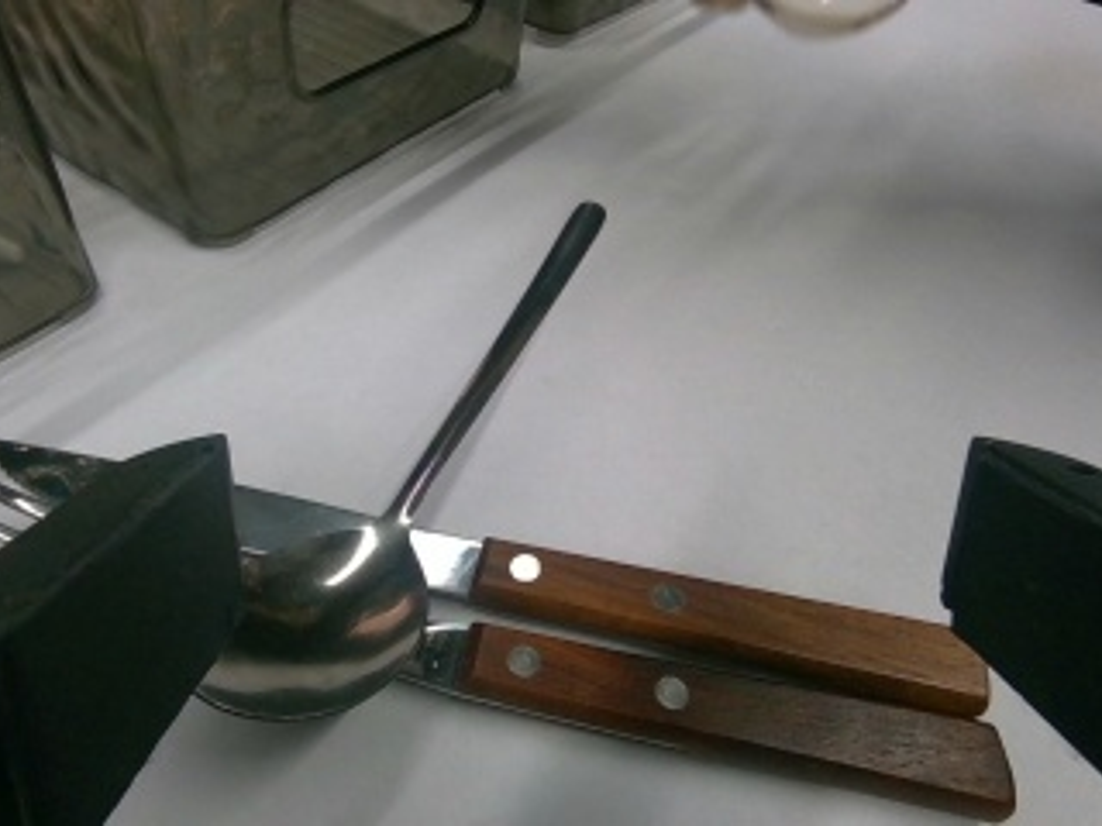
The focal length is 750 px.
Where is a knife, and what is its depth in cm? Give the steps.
Location: (917, 755)
Endpoints: (704, 753), (722, 673)
Size in pixels = √((722 - 704)² + (753 - 673)²) = 82 px
Physical size ≈ 1.4 cm
Distance from the camera = focal length × physical size / size in pixels = 750 × 1.4 / 82 = 12.8 cm
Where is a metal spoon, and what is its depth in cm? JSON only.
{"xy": [328, 634], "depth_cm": 11.6}
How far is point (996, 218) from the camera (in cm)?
27.1
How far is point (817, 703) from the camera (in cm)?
13.2
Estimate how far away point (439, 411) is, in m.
0.18
